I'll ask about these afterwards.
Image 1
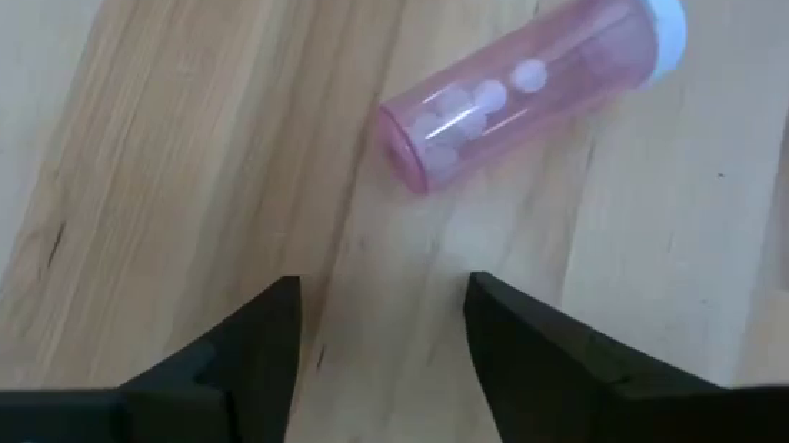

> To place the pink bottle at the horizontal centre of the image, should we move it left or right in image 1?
left
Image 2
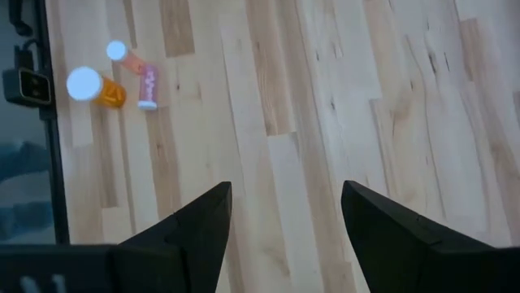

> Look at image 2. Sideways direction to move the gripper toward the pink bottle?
left
